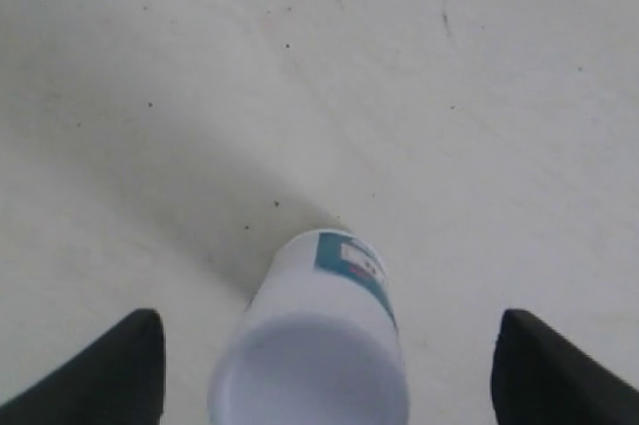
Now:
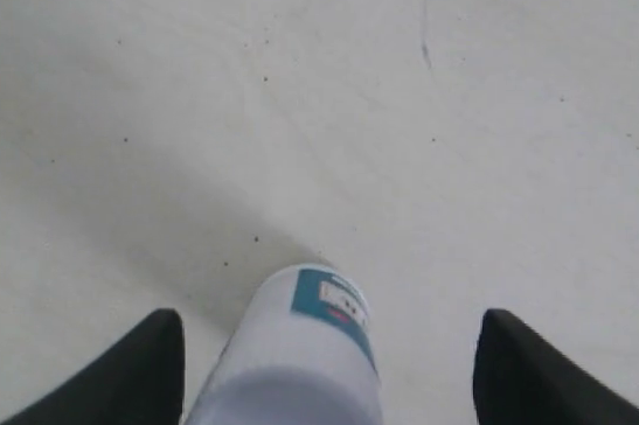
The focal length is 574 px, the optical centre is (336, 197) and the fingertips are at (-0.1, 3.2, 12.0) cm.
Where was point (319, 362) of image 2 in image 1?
[345, 311]
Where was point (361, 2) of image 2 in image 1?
out of view
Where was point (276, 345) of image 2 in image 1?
[302, 295]
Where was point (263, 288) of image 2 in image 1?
[284, 250]
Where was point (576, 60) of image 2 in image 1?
[595, 30]
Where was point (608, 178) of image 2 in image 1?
[623, 149]
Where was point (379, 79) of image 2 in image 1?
[399, 48]
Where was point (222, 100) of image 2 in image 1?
[243, 66]
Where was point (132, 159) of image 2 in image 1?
[156, 124]
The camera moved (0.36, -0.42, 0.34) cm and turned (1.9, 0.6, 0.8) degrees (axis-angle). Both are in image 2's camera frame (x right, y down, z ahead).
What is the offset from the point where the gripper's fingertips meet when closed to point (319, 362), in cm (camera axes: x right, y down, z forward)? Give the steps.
Match in image 1: (345, 311)
Lens distortion: small
Without the rotation = (345, 311) rotated by (-1.9, -0.6, -0.8) degrees = (341, 331)
Shift in y = 331 - 362 = -31 px
Pixels from centre = 331 - 197 = 134 px
Depth = (focal length · move down - pixels from centre · move ahead) / shift = (574 · (-0.42) - 134 · 0.34) / (-31) = (-241.08 - 45.56) / (-31) = -286.64 / (-31) = 9.2 cm
Right of the camera = (x - centre x) · depth / focal length = (319 - 336) · 9.2 / 574 = -0.3 cm
Down from the camera = (y - centre y) · depth / focal length = (362 - 197) · 9.2 / 574 = 2.6 cm
Offset = (right, down, depth) - fingertips = (-0.3, 2.6, 9.2) - (-0.1, 3.2, 12.0) = (-0.2, -0.6, -2.8) cm
Is that point where the fingertips would close? maybe
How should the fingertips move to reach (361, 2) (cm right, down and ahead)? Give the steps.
Match in image 1: out of view, so can't triangulate
Depth by eye ≈ 16.2 cm
Right of the camera = (x - centre x) · depth / focal length = (361 - 336) · 16.2 / 574 = 0.7 cm
Down from the camera = (y - centre y) · depth / focal length = (2 - 197) · 16.2 / 574 = -5.5 cm
Offset = (right, down, depth) - fingertips = (0.7, -5.5, 16.2) - (-0.1, 3.2, 12.0) = (0.8, -8.7, 4.2) cm
Is that point where the fingertips would close? no
